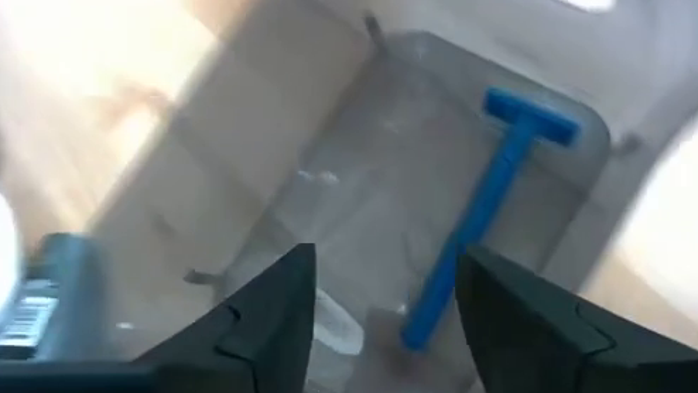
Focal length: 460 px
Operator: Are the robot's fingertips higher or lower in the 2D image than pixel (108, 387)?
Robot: In the 2D image, the robot's fingertips appear higher than pixel (108, 387).
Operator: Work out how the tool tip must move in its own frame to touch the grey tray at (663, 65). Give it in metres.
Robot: 0.124 m right, 0.036 m up and 0.107 m forward to get there.
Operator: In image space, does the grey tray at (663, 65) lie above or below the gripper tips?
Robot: The grey tray at (663, 65) appears above the gripper tips in the picture.
